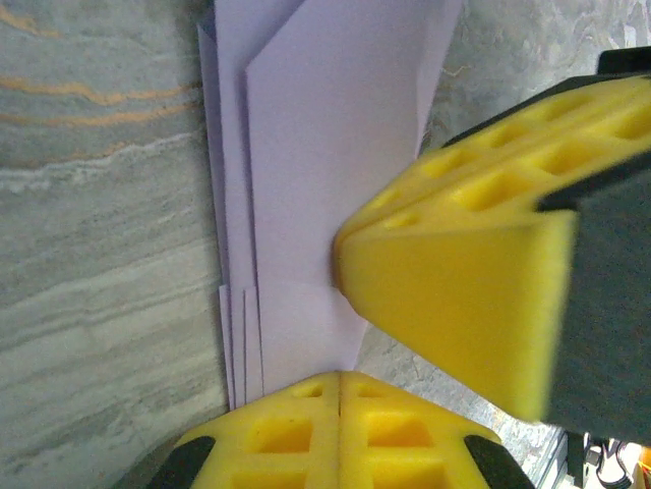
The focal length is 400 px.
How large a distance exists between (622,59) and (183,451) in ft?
0.42

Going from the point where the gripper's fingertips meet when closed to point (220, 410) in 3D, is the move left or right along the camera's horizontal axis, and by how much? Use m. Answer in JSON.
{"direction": "left", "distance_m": 0.022}

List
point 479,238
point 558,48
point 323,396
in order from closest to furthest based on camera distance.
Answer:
point 479,238 < point 323,396 < point 558,48

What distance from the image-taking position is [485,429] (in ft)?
0.21

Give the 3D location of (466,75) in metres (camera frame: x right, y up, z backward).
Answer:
(0.040, 0.049, -0.116)

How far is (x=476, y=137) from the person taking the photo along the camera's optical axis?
8.6cm

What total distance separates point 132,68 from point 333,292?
55mm

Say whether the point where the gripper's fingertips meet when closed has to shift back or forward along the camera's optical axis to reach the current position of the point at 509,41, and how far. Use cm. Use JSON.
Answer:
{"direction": "forward", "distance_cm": 3.8}

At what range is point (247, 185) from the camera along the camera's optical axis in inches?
2.76

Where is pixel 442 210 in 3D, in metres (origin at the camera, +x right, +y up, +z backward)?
(0.019, 0.006, -0.066)

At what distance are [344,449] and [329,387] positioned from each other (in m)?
0.02

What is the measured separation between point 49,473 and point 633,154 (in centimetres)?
9.2

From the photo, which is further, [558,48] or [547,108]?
[558,48]

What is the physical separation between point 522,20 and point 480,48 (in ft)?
0.10

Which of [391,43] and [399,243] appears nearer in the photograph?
[399,243]

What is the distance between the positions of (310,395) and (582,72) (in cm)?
19.5

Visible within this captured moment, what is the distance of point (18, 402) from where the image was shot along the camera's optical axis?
0.173 ft

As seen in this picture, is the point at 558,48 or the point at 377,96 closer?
the point at 377,96

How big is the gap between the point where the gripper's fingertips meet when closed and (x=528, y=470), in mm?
191

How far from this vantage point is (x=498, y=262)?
0.05m

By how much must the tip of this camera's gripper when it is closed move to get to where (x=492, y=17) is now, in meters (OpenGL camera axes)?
(0.049, 0.105, -0.029)

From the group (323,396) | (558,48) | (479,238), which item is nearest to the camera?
(479,238)

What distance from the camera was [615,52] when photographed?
0.10 meters

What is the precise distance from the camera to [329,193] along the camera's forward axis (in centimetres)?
8.1

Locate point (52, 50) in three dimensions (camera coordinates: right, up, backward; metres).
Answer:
(-0.035, 0.024, -0.049)

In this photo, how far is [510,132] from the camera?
3.25 inches

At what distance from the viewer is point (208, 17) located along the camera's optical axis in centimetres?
6.2
